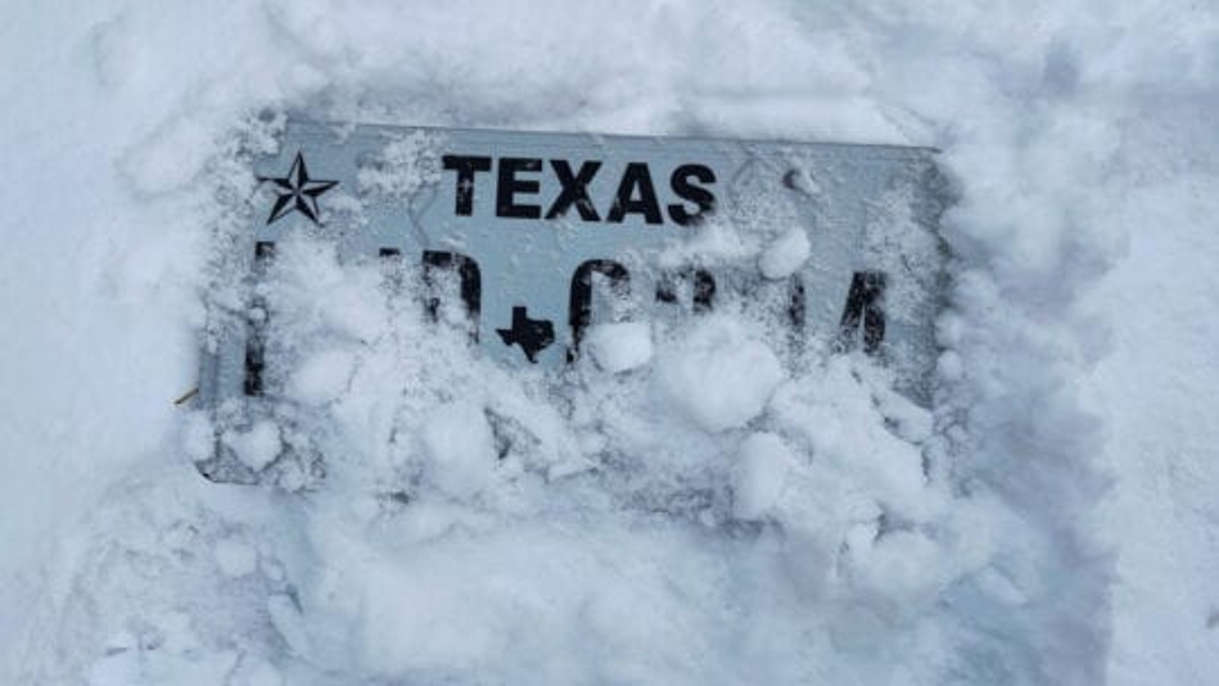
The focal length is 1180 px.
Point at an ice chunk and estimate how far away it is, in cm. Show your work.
Location: (721, 375)
Edge pixels: (658, 380), (782, 371)
Span in pixels = sqrt((782 - 658)^2 + (380 - 371)^2) = 124 px
Actual span: about 5.2 cm
Distance from the camera = focal length * actual span / span in pixels = 1180 * 5.2 / 124 = 49.5 cm
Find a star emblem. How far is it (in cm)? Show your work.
Location: (299, 192)
Edge pixels: (267, 220), (319, 179)
Span in pixels = sqrt((319 - 267)^2 + (220 - 179)^2) = 66 px
Actual span: about 3.0 cm
Distance from the camera = focal length * actual span / span in pixels = 1180 * 3.0 / 66 = 53.6 cm
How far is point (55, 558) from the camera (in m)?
0.521
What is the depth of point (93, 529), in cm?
52.5
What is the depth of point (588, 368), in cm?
51.6
